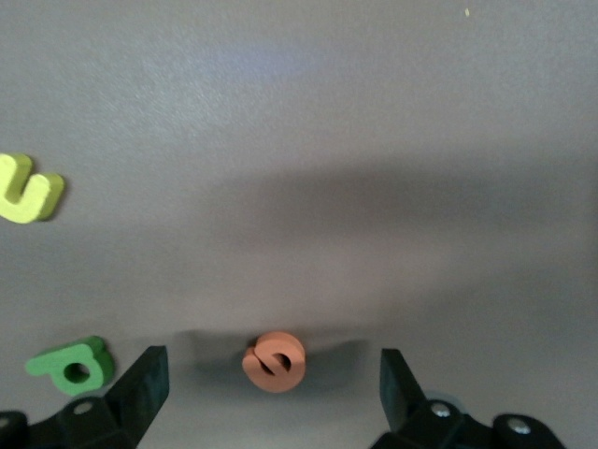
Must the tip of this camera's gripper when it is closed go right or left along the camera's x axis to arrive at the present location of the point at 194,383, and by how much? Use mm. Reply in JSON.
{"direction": "left", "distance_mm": 38}

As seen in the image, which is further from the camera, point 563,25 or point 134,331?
point 134,331

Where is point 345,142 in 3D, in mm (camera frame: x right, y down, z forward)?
(17, -33, 141)

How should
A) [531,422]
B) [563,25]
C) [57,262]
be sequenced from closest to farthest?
[531,422] → [563,25] → [57,262]

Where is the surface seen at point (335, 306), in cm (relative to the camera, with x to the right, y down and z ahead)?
(1.5, 3.4, 15.5)

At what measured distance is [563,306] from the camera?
0.152 metres

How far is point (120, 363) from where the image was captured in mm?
164

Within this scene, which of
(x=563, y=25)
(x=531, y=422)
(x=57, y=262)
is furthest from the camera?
(x=57, y=262)

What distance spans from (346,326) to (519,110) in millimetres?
110

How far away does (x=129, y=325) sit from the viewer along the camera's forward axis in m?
0.160

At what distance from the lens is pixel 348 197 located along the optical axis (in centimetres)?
14.6

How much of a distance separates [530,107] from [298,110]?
8.8cm

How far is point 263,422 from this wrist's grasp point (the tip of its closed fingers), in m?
0.033

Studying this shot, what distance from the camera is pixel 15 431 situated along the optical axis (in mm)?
96

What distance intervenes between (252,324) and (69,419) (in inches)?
2.89

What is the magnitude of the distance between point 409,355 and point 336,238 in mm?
63

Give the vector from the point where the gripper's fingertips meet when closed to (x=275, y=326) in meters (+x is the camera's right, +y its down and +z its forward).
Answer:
(-0.001, -0.016, -0.006)

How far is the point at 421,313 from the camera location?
0.508 feet

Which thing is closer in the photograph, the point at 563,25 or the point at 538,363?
the point at 563,25

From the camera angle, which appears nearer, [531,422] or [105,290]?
[531,422]

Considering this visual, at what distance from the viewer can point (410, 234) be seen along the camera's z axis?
148mm

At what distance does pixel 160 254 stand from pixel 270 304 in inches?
2.02

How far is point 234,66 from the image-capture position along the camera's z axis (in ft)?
0.449

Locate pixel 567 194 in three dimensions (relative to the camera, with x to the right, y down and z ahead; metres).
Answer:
(0.106, -0.013, 0.143)

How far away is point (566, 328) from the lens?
0.154 m

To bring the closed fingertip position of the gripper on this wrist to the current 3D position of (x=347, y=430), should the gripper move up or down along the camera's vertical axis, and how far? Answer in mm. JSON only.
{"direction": "down", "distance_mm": 36}

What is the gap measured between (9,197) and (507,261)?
0.203 metres
